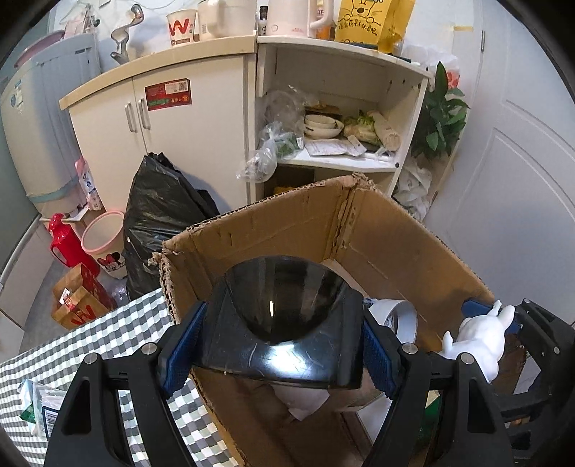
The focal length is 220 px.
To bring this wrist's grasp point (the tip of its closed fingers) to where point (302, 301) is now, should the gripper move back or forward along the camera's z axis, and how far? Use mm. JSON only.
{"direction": "back", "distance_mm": 50}

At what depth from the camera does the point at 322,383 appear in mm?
71

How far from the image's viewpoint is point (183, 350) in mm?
76

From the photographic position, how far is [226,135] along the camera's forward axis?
0.54 meters

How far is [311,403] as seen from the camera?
172 millimetres

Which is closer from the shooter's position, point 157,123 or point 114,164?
point 157,123

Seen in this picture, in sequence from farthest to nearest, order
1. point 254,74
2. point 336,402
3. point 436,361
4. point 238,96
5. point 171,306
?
point 238,96
point 254,74
point 336,402
point 171,306
point 436,361

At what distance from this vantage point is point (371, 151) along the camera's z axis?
2.127ft

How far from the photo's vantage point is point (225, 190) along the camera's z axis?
2.240 feet

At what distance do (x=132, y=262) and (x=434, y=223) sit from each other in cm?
126.4

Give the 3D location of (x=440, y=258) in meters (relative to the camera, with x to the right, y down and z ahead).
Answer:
(0.159, 0.012, 0.177)

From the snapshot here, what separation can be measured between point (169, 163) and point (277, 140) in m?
0.34

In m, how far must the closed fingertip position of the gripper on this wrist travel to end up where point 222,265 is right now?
0.10

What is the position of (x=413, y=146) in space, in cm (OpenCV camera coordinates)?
(50.0, -37.4, 65.0)

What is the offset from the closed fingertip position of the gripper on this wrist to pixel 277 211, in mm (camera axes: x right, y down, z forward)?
(-1, -68, 73)

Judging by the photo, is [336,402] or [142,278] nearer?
[336,402]

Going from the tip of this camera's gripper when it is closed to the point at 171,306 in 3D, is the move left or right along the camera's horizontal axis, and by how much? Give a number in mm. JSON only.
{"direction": "left", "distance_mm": 67}

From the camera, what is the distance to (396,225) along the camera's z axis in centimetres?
21.4

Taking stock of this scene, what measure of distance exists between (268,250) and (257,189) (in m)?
0.53

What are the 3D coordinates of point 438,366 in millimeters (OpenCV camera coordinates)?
(61, 46, 59)

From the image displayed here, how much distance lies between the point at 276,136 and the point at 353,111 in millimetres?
473

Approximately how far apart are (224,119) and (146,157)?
0.838ft

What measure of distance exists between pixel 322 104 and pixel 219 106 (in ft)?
1.54

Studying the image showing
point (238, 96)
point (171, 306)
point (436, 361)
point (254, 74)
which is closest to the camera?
point (436, 361)

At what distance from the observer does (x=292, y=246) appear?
0.26 meters

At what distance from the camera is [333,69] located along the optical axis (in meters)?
0.66

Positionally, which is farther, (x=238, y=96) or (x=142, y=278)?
(x=142, y=278)
